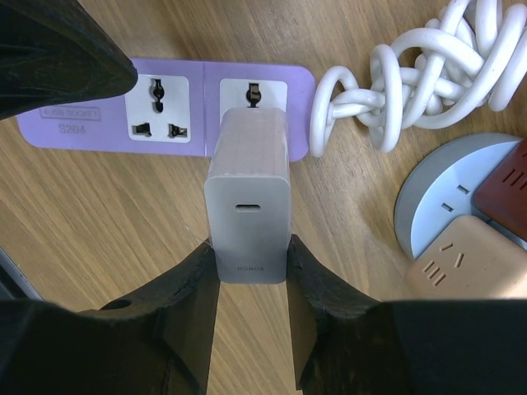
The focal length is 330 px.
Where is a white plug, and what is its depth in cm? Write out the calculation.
Position in the image: (247, 197)
Opposite edges: (204, 189), (290, 189)
Size in the image = 290 - 204 = 86 px
True size ≈ 2.8 cm
Depth = focal length · true size / size in the image = 330 · 2.8 / 86 = 10.7 cm
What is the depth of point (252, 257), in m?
0.125
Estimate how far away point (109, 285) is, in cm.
24.9
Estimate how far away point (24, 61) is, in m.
0.073
